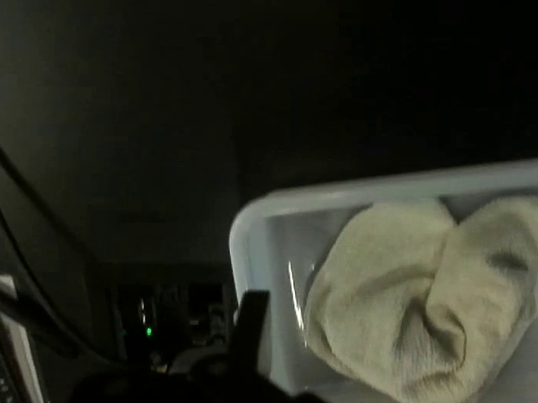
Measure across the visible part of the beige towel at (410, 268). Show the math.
Physical size ≈ 21.2 cm
Edges: (340, 232), (527, 328)
Apparent size = √((527 − 340)² + (328 − 232)²) = 210 px
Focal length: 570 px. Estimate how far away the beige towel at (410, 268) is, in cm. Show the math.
Distance = focal length × physical size ÷ apparent size = 570 × 21.2 ÷ 210 = 57.5 cm
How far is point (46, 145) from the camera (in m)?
0.508
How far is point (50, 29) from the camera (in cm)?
46.9
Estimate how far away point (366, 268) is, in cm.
54.6
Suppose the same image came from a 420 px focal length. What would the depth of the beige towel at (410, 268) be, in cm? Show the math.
Distance = focal length × physical size ÷ apparent size = 420 × 21.2 ÷ 210 = 42.4 cm
